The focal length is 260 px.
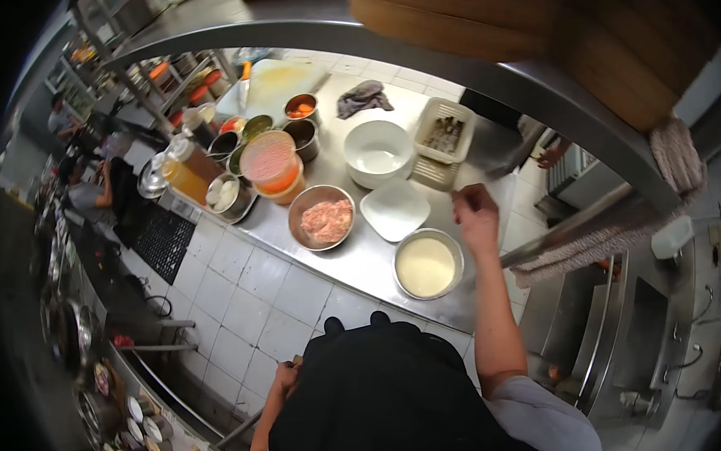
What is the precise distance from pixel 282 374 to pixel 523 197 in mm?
1645

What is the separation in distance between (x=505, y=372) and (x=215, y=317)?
1.550 m

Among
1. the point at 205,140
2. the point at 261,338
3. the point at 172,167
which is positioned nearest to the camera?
the point at 172,167

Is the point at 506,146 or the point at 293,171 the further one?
the point at 506,146

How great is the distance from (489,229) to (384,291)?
338mm

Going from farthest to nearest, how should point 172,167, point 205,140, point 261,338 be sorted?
point 261,338, point 205,140, point 172,167

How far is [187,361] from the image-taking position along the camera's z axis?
3.818 feet

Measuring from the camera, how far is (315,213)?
2.122 feet

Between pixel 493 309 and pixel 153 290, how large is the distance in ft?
6.347

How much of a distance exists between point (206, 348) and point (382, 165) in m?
1.462

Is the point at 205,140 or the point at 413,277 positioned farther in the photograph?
the point at 205,140

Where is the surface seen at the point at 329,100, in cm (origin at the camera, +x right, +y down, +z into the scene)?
(-11.3, -43.3, 80.5)

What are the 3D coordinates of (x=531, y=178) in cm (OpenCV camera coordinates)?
(109.4, -31.5, 136.0)

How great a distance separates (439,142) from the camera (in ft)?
2.325

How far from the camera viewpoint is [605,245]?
222 millimetres

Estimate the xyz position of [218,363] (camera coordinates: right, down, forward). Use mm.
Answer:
(-868, 814, 1201)

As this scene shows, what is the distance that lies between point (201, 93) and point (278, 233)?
3.768ft

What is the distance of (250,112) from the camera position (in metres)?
0.780

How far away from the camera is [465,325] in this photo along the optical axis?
580 mm

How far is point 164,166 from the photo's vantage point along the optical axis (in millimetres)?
519

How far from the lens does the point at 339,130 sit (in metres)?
0.795

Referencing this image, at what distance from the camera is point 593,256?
0.249 m

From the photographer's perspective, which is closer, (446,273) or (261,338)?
(446,273)
